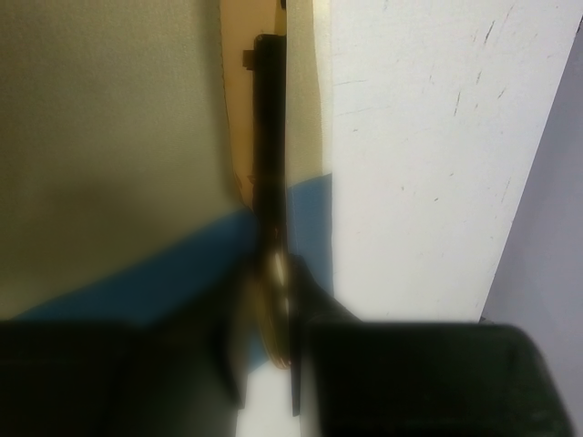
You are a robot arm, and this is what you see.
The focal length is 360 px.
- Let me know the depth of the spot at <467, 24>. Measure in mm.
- 200 mm
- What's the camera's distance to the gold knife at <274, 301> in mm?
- 156 mm
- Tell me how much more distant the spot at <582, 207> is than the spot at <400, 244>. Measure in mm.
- 152 mm
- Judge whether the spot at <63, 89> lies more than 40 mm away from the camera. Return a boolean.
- True
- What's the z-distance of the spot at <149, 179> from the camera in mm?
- 115 mm
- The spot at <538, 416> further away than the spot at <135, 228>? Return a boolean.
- False
